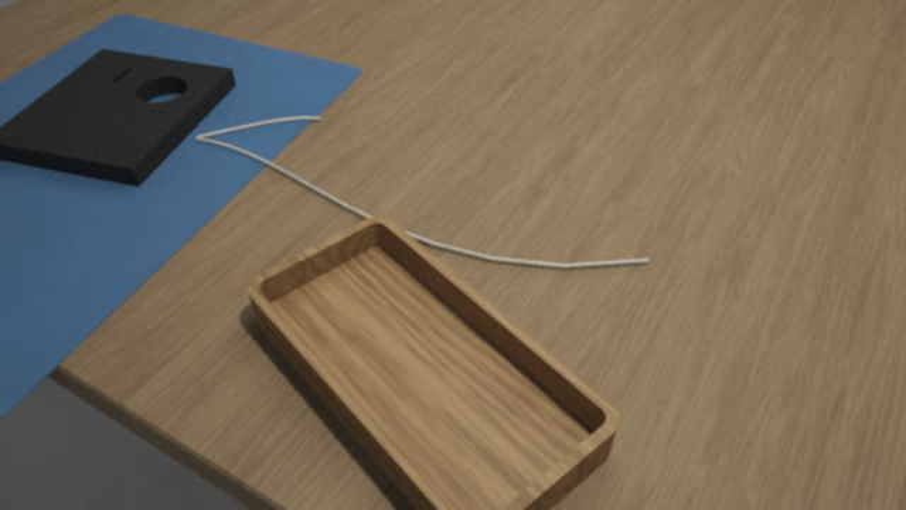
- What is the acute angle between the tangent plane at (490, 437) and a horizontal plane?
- 0 degrees
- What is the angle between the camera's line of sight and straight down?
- 46 degrees
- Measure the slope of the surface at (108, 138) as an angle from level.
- 0 degrees
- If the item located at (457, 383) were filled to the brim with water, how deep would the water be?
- 2.1 centimeters
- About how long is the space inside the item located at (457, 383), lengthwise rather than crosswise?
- 20.7 centimeters
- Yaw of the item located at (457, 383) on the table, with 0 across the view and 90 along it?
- 50 degrees
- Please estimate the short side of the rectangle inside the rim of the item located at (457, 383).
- 9.5 centimeters
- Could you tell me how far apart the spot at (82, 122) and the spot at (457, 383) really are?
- 39.9 centimeters
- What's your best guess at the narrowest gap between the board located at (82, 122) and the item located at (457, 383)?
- 17.3 centimeters
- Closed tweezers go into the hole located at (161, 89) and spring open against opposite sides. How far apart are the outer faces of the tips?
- 4.3 centimeters
